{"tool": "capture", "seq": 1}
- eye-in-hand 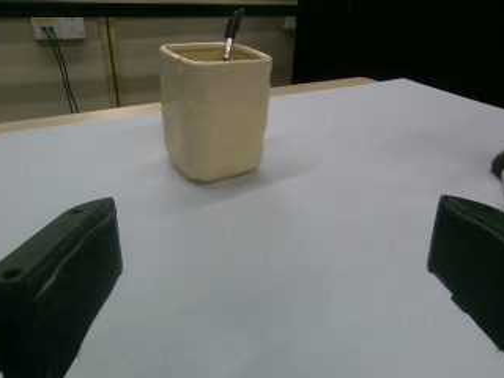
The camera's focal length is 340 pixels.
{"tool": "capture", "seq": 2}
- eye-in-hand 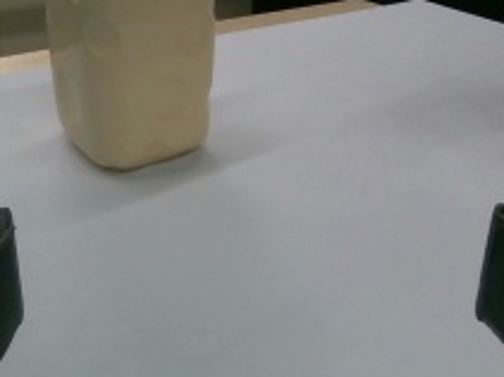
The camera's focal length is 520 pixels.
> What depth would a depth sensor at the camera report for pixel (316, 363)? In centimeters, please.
From where the picture was taken, pixel (316, 363) is about 20.8 cm away.
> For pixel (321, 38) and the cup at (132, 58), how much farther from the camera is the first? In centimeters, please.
Measured from the camera, pixel (321, 38) sits behind the cup at (132, 58) by 29.1 cm.
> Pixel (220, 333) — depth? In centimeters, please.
In this image, the depth of pixel (220, 333) is roughly 21.5 cm.
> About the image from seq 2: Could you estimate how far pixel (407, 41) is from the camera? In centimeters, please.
The range from the camera to pixel (407, 41) is 57.4 cm.
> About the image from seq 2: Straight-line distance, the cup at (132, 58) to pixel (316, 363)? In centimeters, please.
The 3D distance between the cup at (132, 58) and pixel (316, 363) comes to 17.5 cm.
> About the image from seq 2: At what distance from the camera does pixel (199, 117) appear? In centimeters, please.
The estimated depth of pixel (199, 117) from the camera is 32.1 cm.
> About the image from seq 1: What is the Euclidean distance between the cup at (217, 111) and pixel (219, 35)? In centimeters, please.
Measured in 3D, the distance from the cup at (217, 111) to pixel (219, 35) is 148.4 cm.
